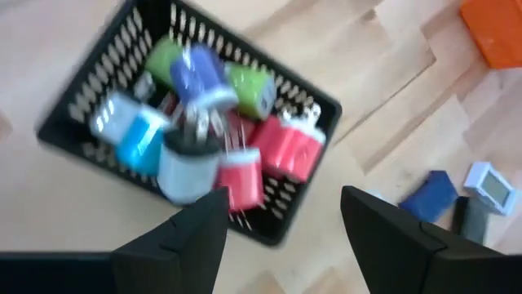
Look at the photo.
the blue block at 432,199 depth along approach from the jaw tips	13.5 cm
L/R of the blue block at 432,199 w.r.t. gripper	right
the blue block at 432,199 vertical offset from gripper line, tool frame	down 8.2 cm
